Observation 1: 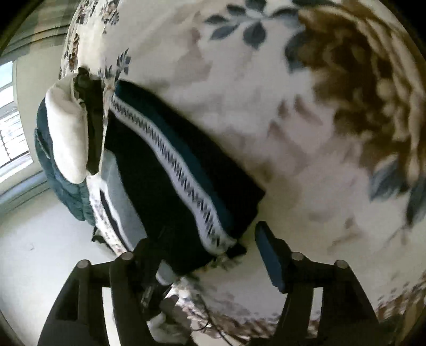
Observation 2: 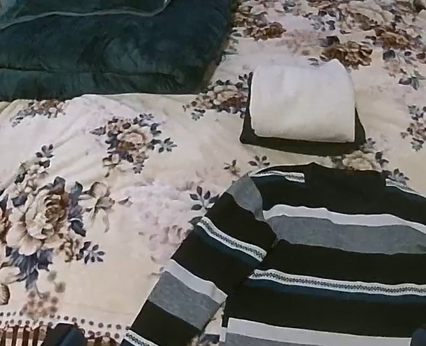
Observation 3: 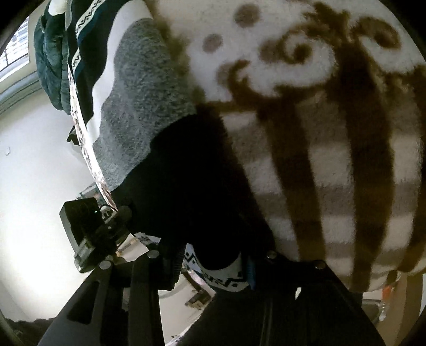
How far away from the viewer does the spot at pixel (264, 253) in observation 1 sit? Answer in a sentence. The z-distance from the camera to the spot at pixel (264, 253) in observation 1 is 10.2 cm.
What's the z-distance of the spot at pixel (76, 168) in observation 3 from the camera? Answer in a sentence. The distance between the camera and the spot at pixel (76, 168) in observation 3 comes out to 139.5 cm.
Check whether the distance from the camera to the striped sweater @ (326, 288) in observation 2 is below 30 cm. No
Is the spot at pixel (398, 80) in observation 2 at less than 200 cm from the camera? Yes
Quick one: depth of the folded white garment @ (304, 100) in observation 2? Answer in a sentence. Along the camera's viewing axis, the folded white garment @ (304, 100) in observation 2 is 87.9 cm out.
